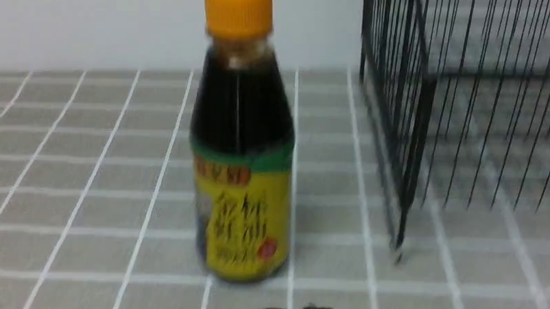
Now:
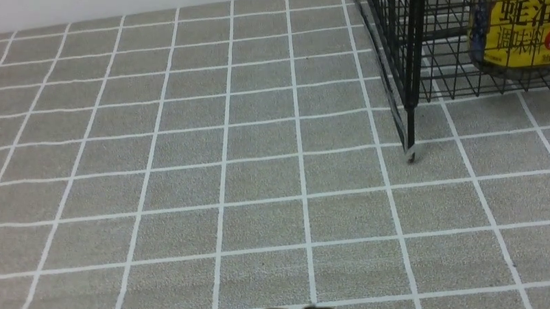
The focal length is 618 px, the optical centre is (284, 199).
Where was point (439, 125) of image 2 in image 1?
[429, 229]
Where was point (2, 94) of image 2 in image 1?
[9, 134]
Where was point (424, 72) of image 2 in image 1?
[421, 175]
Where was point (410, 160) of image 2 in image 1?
[397, 260]
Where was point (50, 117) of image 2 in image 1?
[54, 164]
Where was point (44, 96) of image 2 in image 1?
[51, 142]
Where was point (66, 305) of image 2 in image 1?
out of view
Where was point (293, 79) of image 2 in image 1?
hidden
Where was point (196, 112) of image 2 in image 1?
hidden
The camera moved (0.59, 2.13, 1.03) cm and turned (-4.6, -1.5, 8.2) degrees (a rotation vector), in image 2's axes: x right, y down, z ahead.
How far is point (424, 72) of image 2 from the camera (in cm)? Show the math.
In image 1: (421, 175)
Lens distortion: small
Corrected for the turn = (421, 175) rotated by (4.6, 1.5, -8.2) degrees = (431, 104)
Parallax in y = 104 − 72 = 32 px
Pixels from centre = 104 − 199 = -95 px
Depth = (focal length × move down − pixels from centre × move ahead) / parallax = (618 × 2.13 − (-95) × 1.03) / 32 = (1316.34 − (-97.85)) / 32 = 1414.19 / 32 = 44.2 cm
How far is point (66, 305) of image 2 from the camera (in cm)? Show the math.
In image 1: out of view, so can't triangulate
Depth ≈ 30.8 cm
